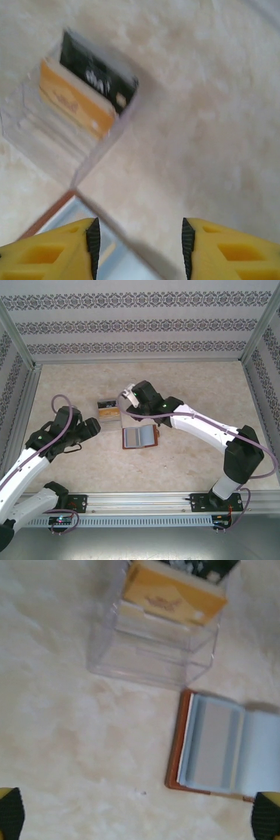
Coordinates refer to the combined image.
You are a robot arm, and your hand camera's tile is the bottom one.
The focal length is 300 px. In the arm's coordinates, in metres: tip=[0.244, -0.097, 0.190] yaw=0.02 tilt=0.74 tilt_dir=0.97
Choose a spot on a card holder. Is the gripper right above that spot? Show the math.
Card holder: pixel (234, 754)
Going straight down, the gripper lands at: (39, 760)
Offset right in the picture ≈ 0.204 m
Offset up in the picture ≈ 0.001 m
Picture right, in the arm's axes = (cos(yaw), sin(yaw)) = (cos(0.02), sin(0.02)) = (1.000, 0.020)
Picture up, in the arm's axes = (-sin(yaw), cos(yaw)) = (-0.020, 1.000)
Move = offset right × picture right + offset up × picture up = 0.204 × (1.000, 0.020) + 0.001 × (-0.020, 1.000) = (0.204, 0.005) m
New position = tip + move = (0.244, -0.097) + (0.204, 0.005) = (0.448, -0.092) m
Distance to move = √(0.204² + 0.005²) = 0.204 m
Lined up (within 0.02 m)? 0.204 ≥ 0.02, so no
